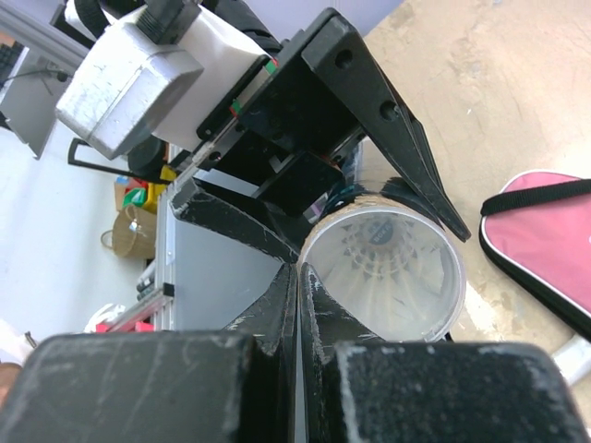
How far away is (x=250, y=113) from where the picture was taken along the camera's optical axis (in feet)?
0.558

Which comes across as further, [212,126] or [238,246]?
[238,246]

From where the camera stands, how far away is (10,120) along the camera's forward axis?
0.824 meters

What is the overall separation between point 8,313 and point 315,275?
7.785ft

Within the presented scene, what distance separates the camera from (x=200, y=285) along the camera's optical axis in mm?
728

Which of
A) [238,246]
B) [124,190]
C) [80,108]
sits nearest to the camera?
[80,108]

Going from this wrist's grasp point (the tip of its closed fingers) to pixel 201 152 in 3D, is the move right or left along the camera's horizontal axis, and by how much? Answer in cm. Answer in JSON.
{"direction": "left", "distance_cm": 5.2}

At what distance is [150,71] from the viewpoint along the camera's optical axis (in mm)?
126

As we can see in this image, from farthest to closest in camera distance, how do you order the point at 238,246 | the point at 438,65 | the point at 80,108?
the point at 238,246 > the point at 438,65 > the point at 80,108

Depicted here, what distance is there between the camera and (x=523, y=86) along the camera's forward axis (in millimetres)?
425

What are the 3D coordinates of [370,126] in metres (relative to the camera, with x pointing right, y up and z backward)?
(0.031, 0.046, -0.165)

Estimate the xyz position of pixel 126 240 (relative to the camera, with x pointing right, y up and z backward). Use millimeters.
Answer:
(-1171, -87, -2393)

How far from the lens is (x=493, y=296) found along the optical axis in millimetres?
371

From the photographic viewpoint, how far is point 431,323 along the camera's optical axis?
0.528 feet

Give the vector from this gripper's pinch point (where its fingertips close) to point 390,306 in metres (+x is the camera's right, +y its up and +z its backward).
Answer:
(0.042, -0.019, -0.018)

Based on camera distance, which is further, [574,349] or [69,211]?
[69,211]

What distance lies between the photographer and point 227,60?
0.534ft

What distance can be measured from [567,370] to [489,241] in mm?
127

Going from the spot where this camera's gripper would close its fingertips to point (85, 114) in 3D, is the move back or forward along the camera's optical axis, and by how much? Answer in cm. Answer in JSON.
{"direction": "back", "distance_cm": 2.0}

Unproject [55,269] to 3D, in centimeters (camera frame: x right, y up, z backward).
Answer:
(-146.5, -25.4, -213.2)

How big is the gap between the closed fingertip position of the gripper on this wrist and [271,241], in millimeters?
52

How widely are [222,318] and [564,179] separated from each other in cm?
54.0

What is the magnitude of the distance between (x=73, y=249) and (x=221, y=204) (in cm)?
251.3

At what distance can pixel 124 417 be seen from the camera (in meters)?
0.029

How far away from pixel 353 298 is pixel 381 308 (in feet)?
0.047

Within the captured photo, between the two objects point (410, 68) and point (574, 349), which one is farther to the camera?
point (410, 68)
